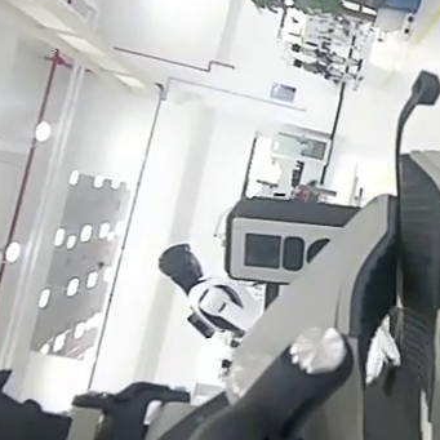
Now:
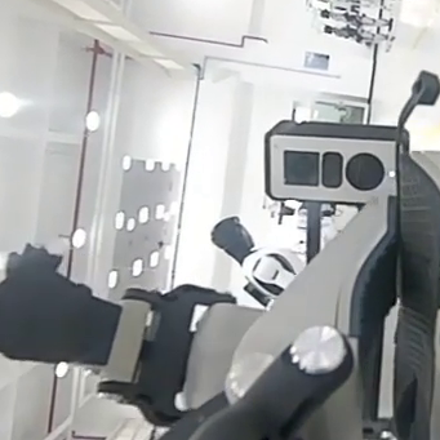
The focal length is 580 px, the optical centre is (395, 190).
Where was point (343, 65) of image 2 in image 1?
[309, 99]
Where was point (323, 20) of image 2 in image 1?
[293, 53]
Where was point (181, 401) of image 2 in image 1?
out of view
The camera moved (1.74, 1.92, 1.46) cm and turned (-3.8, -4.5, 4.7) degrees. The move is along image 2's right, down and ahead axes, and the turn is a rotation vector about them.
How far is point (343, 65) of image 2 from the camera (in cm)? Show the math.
Same point in image 1: (309, 99)
Lens distortion: small
With the camera's turn undone = (309, 99) rotated by (3.8, 4.5, -4.7) degrees = (346, 66)
Disparity in x = 346 − 343 = 3 px, too small to triangulate
Estimated depth ≈ 720.1 cm
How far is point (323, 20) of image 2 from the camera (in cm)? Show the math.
Same point in image 1: (293, 53)
Lens distortion: small
With the camera's turn undone = (293, 53) rotated by (3.8, 4.5, -4.7) degrees = (326, 21)
Disparity in x = 326 − 323 = 3 px, too small to triangulate
Estimated depth ≈ 688.6 cm
